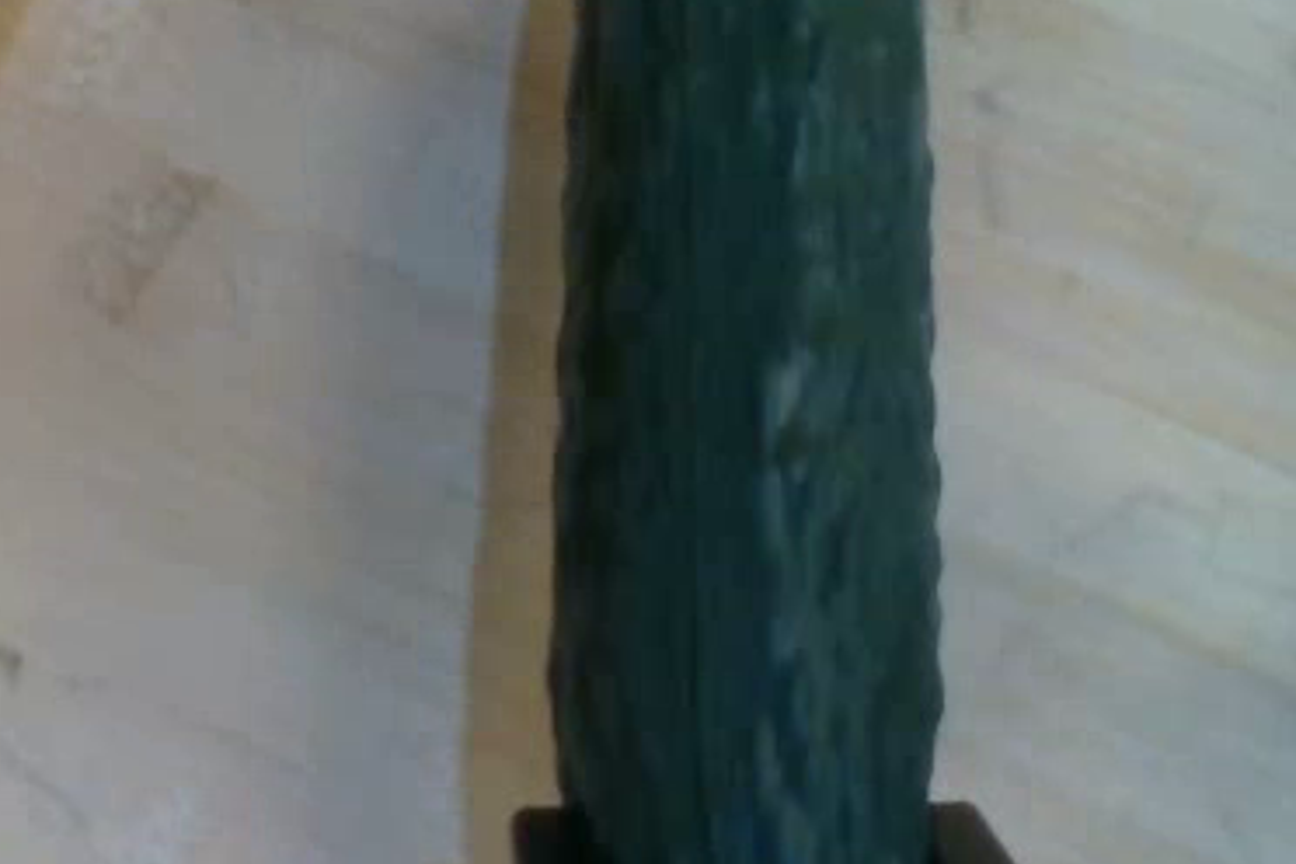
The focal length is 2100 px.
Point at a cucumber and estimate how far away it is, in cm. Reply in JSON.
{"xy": [747, 684], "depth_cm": 16.4}
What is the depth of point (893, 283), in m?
0.177
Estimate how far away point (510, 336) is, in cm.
26.4
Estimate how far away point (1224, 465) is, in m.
0.250
